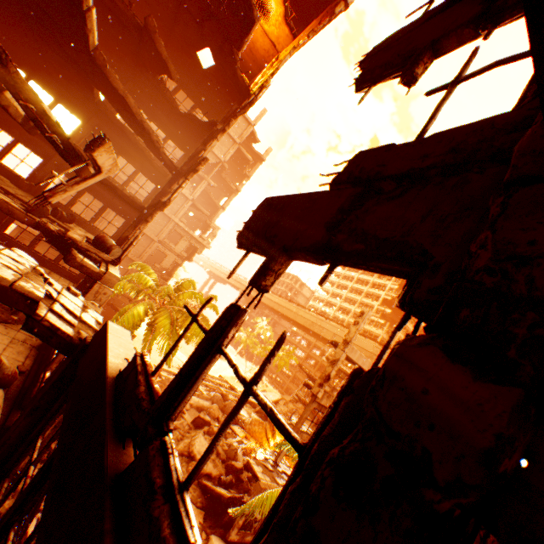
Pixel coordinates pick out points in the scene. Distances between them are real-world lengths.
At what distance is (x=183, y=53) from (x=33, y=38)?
24.1 ft

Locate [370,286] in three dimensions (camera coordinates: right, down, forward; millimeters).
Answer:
(24724, 3532, 68500)

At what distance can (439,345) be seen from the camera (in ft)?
3.05

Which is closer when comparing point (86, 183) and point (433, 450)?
point (433, 450)

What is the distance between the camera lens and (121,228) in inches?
691

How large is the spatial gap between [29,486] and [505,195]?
5.02 m

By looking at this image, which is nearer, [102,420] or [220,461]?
[102,420]

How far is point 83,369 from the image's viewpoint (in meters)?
3.99

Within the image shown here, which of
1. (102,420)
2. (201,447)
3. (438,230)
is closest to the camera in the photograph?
(438,230)

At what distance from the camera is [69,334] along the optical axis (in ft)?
15.3

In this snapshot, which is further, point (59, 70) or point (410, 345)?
point (59, 70)

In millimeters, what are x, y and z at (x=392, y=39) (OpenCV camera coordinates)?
(1694, -3275, 3832)

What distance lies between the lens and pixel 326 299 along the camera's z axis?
7550cm

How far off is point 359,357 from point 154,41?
63.1ft

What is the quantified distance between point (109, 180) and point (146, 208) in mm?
1960

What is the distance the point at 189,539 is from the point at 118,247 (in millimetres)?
10097

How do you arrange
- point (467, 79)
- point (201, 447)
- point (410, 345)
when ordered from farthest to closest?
point (201, 447) > point (467, 79) > point (410, 345)

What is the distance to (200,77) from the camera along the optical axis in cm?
1697

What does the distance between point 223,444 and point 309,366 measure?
46659 millimetres

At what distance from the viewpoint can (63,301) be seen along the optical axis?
5.57 meters

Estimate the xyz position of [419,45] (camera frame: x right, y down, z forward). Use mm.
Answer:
(1670, -2565, 3080)

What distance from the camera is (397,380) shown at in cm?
95

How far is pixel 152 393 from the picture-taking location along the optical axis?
101 inches
